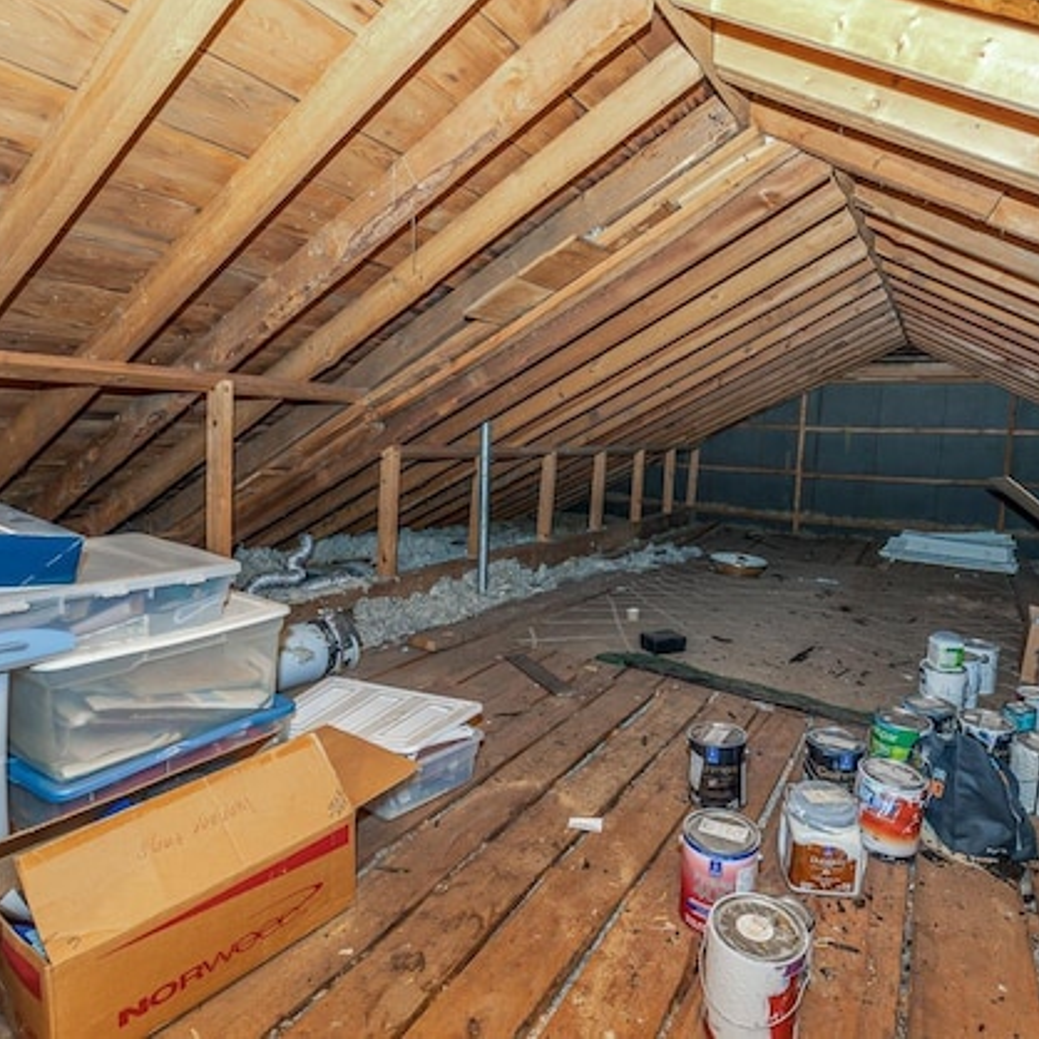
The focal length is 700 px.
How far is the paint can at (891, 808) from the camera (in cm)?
181.7
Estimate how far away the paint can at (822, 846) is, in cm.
168.0
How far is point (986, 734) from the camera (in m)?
2.16
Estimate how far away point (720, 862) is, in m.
1.52
